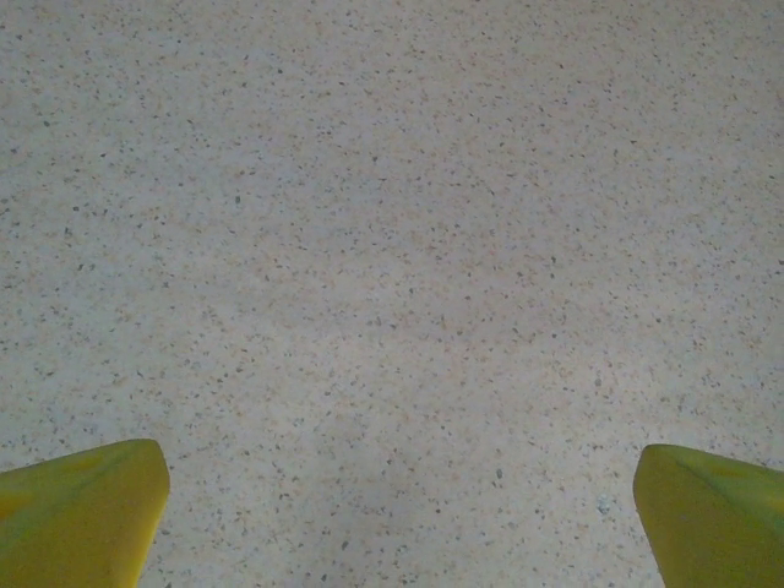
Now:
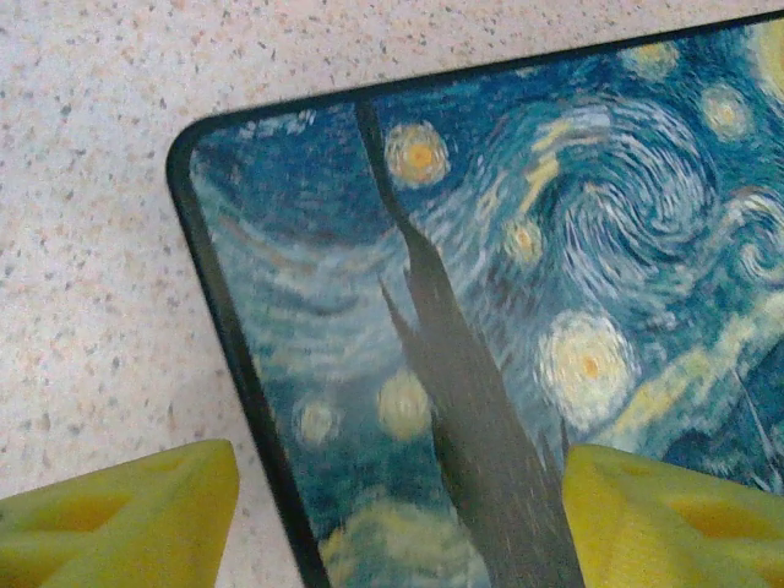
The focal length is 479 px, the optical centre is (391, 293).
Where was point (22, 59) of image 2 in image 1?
[353, 135]
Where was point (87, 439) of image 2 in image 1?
[400, 331]
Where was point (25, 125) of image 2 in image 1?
[356, 168]
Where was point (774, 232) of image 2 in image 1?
out of view
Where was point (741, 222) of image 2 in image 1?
out of view
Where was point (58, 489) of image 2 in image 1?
on the gripper
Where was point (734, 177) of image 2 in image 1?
out of view
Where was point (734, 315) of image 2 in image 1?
out of view
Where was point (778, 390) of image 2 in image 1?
out of view
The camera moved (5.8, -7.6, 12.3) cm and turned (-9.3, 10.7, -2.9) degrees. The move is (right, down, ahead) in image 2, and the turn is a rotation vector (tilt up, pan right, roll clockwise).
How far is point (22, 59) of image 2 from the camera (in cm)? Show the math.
In image 1: (353, 135)
Lens distortion: small
With the camera's turn undone = (353, 135) rotated by (9.3, -10.7, 2.9) degrees = (265, 31)
Disparity in x = 265 - 22 = 243 px
Pixels from centre = 265 - 391 = -126 px
Depth = (focal length × move right - pixels from centre × move ahead) / disparity = (479 × 5.8 - (-126) × 12.3) / 243 = (2778.2 - (-1549.8)) / 243 = 4328 / 243 = 17.8 cm
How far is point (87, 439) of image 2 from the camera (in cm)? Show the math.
In image 1: (400, 331)
Lens distortion: small
With the camera's turn undone = (400, 331) rotated by (9.3, -10.7, 2.9) degrees = (310, 251)
Disparity in x = 310 - 87 = 223 px
Pixels from centre = 310 - 391 = -81 px
Depth = (focal length × move right - pixels from centre × move ahead) / disparity = (479 × 5.8 - (-81) × 12.3) / 223 = (2778.2 - (-996.3)) / 223 = 3774.5 / 223 = 16.9 cm
